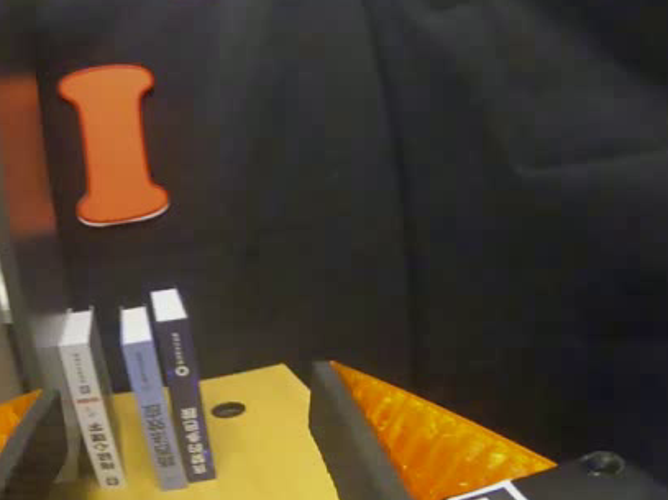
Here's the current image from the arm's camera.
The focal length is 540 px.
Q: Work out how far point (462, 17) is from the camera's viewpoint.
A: 88.3 cm
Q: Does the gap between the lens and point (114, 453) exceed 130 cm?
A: No
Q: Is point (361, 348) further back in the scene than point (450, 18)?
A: Yes
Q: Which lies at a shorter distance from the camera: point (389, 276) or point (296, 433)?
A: Point (296, 433)
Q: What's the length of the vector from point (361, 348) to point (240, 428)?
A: 38.7 cm
